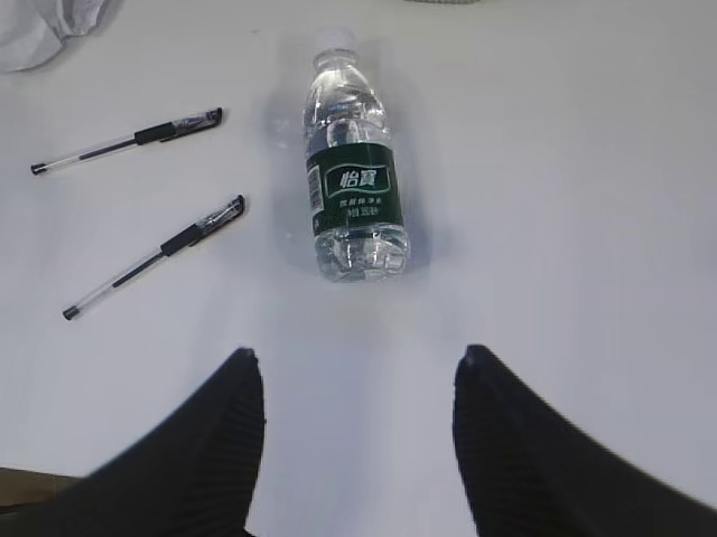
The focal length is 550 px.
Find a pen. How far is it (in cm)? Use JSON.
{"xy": [210, 224], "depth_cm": 39.8}
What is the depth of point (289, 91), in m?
0.421
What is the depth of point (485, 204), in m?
0.390
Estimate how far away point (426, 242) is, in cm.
38.8
